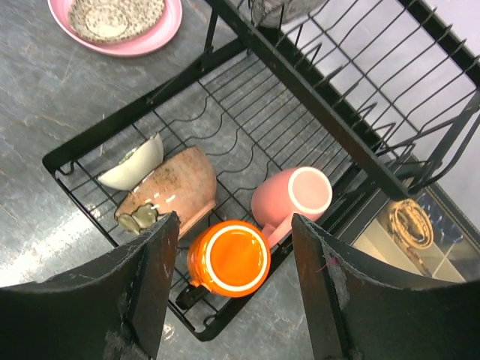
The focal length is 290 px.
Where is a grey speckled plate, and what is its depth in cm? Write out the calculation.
Location: (103, 22)
Endpoints: (68, 21), (157, 21)
Span in the image = 157 - 68 = 89 px
Actual span ≈ 13.4 cm
Distance = focal length × actual span / span in the image = 290 × 13.4 / 89 = 43.7 cm
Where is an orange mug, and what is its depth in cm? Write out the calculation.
Location: (229, 255)
Endpoints: (211, 226), (227, 296)
Span in the image = √((227 - 211)² + (296 - 226)²) = 72 px
Actual span ≈ 7.6 cm
Distance = focal length × actual span / span in the image = 290 × 7.6 / 72 = 30.6 cm
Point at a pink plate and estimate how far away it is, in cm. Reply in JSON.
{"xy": [160, 34], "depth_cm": 48.9}
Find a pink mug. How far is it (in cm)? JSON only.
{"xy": [301, 190], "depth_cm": 34.4}
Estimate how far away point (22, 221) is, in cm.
36.9
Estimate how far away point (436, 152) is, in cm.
27.1
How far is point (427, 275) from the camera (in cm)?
44.0
